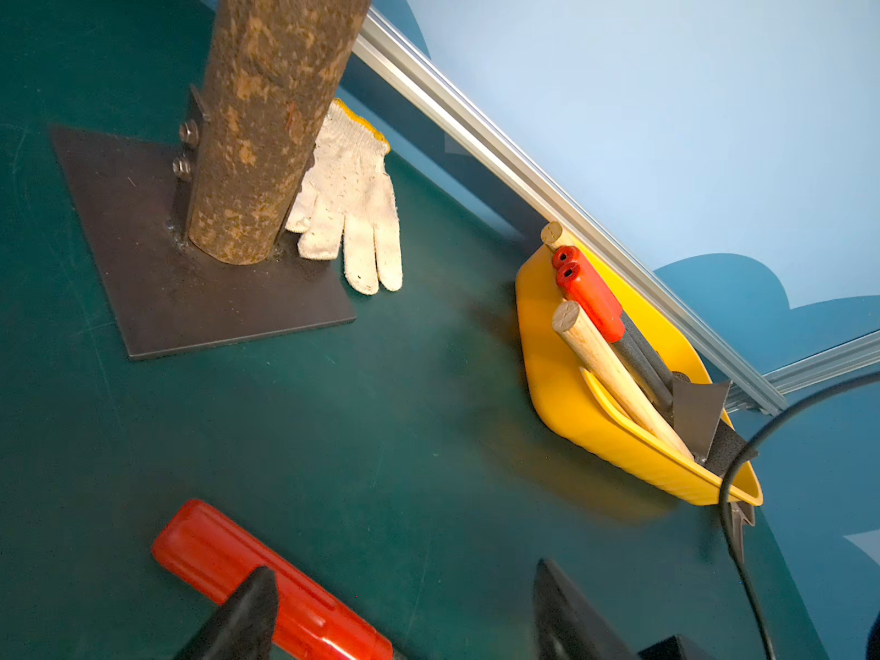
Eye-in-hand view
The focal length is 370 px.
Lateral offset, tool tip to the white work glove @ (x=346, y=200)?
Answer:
Left 5.0 cm.
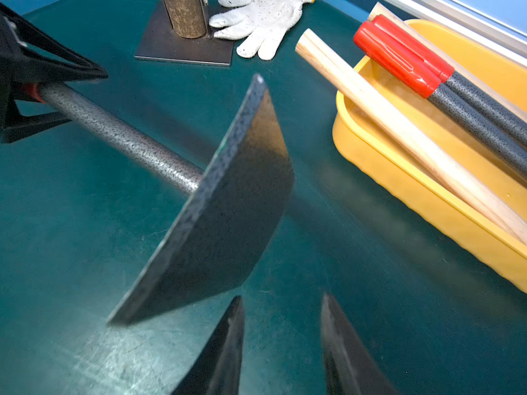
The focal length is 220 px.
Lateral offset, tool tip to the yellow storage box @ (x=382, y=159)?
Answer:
Right 10.9 cm.
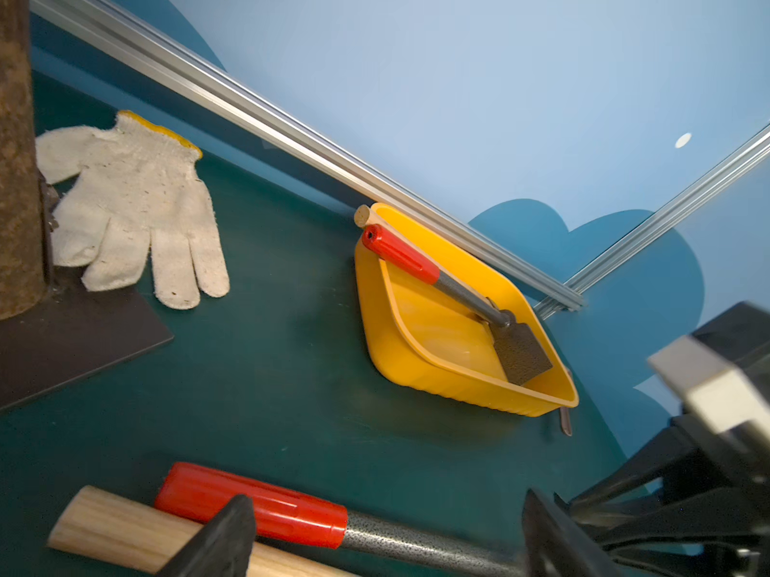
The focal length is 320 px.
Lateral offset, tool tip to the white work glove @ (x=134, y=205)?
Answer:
Left 20.9 cm.
